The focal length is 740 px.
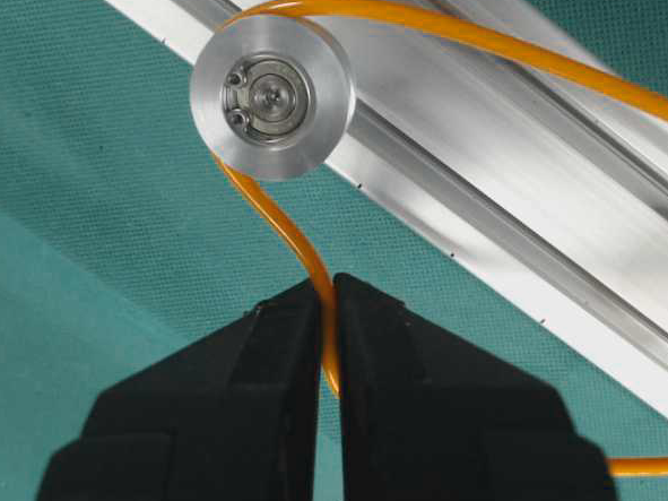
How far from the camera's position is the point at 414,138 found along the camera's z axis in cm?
17.3

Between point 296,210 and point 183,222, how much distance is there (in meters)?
0.034

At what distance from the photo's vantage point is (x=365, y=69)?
170 mm

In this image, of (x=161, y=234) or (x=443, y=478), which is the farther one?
(x=161, y=234)

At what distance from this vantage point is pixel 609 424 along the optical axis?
22.8cm

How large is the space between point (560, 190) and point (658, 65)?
0.153ft

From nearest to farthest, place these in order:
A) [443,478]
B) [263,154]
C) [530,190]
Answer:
[443,478], [263,154], [530,190]

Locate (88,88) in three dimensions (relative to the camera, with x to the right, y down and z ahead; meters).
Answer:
(-0.069, -0.045, 0.205)

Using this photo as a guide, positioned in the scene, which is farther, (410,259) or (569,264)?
(410,259)

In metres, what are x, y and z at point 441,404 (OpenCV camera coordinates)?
(0.012, 0.017, 0.080)

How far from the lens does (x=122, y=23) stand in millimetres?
198

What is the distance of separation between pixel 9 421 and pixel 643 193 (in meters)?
0.223

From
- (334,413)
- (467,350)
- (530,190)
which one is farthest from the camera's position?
(334,413)

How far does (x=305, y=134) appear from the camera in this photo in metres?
0.139

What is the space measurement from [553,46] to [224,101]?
0.248 feet

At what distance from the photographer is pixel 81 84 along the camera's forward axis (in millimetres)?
205

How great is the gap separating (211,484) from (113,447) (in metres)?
0.011

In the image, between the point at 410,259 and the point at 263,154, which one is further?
the point at 410,259

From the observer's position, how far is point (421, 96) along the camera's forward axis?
0.561ft

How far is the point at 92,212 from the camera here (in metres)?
0.220

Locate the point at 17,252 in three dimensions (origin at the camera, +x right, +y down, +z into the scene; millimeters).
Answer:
(-99, 1, 228)

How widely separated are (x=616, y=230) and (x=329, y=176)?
7.8cm

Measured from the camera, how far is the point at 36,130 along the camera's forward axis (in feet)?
0.692
